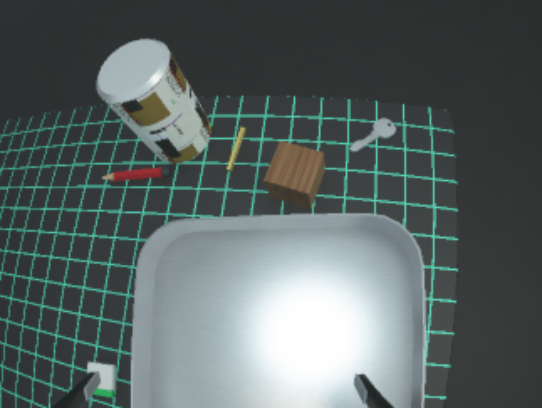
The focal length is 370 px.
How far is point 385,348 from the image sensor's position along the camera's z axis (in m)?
0.282

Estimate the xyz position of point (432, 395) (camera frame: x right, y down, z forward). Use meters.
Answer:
(0.139, 0.156, 0.265)

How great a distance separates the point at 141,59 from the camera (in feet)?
0.884

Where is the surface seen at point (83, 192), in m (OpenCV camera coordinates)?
(-0.209, -0.019, 0.382)

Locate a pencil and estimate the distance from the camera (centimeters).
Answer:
(138,173), 36.5 centimeters

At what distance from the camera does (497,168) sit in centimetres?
106.4

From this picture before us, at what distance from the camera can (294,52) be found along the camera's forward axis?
1319mm

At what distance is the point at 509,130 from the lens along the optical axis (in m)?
1.103

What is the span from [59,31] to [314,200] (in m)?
2.001

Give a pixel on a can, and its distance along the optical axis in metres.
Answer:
(155, 99), 0.274 metres

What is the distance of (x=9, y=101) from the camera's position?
1541 millimetres

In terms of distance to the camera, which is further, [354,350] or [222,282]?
[222,282]

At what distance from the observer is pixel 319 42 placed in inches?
52.01

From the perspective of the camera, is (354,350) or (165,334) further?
(165,334)

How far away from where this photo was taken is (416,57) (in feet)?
4.084

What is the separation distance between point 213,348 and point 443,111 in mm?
322

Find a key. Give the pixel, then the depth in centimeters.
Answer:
(378, 131), 34.9 centimeters

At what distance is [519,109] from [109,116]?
132.1 centimetres

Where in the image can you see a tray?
(277, 341)

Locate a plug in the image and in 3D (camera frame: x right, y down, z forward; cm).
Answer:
(106, 378), at (-15.5, 16.0, 29.8)

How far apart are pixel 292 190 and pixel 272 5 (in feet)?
4.579
